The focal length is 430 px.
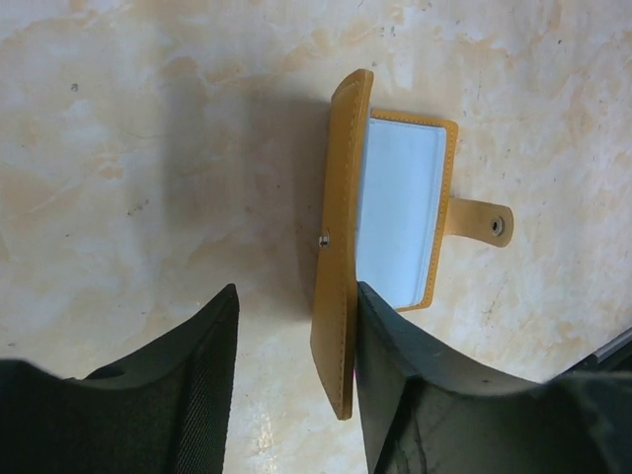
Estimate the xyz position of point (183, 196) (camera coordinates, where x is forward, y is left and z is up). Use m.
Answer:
(0.162, 0.051, 0.016)

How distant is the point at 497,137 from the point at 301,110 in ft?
0.459

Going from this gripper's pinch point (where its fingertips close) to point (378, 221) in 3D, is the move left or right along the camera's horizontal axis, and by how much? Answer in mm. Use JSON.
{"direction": "right", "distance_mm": 36}

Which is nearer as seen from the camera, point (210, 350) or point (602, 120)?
point (210, 350)

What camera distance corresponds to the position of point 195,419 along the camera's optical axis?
0.078 meters

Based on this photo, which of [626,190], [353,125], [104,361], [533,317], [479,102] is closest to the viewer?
[353,125]

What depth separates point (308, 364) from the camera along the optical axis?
213 millimetres

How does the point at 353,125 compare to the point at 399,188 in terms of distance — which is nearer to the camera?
the point at 353,125

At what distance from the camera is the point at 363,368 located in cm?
11.4

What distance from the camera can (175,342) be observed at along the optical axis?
92 mm

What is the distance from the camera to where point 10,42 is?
0.123 meters

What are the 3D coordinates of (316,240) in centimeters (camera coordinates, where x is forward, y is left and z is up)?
(20.1, 0.0, -0.2)

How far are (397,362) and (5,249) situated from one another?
0.420ft

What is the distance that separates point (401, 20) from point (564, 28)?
0.144 metres

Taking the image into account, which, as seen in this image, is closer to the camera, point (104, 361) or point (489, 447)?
point (489, 447)

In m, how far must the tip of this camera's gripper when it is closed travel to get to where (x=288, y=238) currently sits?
0.047

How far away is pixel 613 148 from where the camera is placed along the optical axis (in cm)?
34.8

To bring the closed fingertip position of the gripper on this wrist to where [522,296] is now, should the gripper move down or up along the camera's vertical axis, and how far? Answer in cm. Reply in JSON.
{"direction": "down", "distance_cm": 2.4}

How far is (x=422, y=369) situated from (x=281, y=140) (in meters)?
0.128

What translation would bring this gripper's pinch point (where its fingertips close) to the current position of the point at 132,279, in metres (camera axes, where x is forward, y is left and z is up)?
(0.008, 0.062, 0.003)

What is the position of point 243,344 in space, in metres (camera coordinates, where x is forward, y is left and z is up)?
(0.189, 0.033, -0.048)

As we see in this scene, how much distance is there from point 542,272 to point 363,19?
23.1 cm

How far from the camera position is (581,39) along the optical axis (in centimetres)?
29.3

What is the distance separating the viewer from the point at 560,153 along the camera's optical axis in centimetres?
30.5

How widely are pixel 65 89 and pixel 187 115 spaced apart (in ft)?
0.133

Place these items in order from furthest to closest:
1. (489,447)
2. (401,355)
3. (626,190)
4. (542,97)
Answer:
1. (626,190)
2. (542,97)
3. (401,355)
4. (489,447)

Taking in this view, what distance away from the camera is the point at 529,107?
275 millimetres
